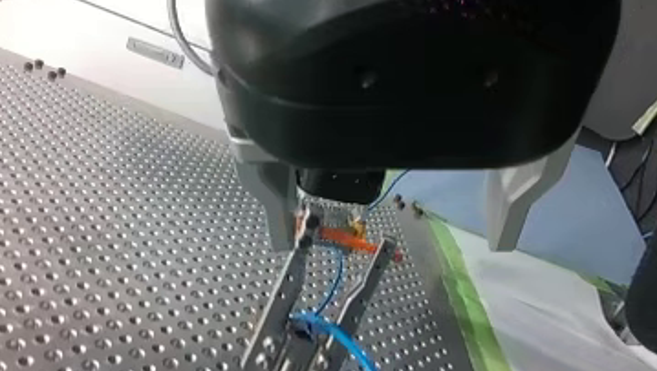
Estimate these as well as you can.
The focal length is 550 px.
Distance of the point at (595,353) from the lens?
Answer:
I'd estimate 62.2 centimetres.
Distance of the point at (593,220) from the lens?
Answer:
I'd estimate 104.7 centimetres.
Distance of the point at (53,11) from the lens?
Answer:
I'd estimate 116.1 centimetres.
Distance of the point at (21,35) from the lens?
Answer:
I'd estimate 116.2 centimetres.
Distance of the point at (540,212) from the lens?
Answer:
I'd estimate 100.1 centimetres.
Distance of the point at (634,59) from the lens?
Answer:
I'd estimate 121.4 centimetres.
